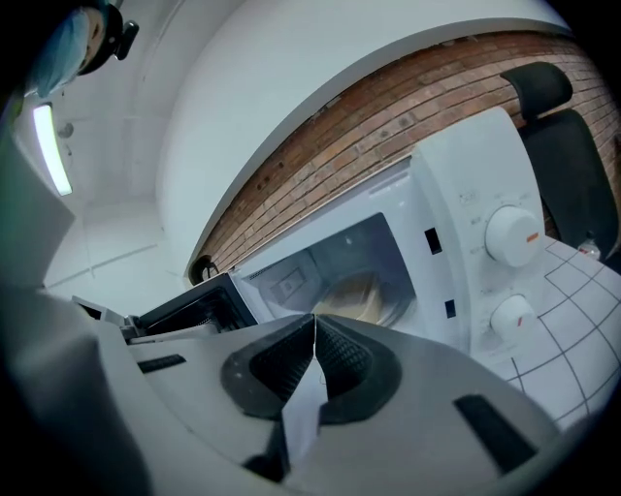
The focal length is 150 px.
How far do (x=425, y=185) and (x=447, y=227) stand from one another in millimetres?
36

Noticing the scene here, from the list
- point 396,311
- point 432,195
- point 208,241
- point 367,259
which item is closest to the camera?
point 432,195

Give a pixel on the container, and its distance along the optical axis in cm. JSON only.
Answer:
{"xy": [354, 293], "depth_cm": 24.3}

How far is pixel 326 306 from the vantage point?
25.3cm

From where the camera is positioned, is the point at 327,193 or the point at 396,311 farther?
the point at 327,193

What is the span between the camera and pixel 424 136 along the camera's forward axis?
0.359m

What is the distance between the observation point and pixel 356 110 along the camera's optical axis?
1.423 feet

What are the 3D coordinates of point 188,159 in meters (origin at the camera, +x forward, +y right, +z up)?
(0.877, -1.013, 0.691)

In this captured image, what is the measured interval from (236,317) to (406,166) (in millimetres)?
347

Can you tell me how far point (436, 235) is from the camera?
0.345ft

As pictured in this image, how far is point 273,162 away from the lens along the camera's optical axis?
26.63 inches

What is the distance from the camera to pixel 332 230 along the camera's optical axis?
0.151 m

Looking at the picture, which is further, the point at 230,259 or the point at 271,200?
the point at 230,259

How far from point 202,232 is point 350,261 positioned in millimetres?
1187

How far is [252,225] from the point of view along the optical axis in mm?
880

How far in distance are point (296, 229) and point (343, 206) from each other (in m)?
0.062

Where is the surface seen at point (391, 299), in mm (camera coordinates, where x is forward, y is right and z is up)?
(247, 147, -105)

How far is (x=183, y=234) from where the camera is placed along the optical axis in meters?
1.303
